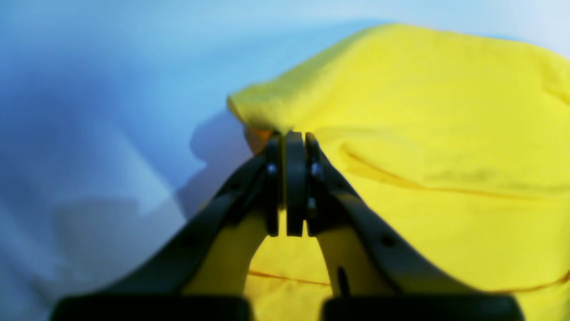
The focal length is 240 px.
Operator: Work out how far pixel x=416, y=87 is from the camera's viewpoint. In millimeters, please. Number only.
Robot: 185
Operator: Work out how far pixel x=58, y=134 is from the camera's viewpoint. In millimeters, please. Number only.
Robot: 166
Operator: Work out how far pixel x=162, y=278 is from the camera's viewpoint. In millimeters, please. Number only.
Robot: 52
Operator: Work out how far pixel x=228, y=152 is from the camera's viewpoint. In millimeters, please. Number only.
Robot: 180
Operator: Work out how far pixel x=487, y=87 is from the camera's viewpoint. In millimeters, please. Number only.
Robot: 193
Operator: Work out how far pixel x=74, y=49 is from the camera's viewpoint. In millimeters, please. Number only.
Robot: 167
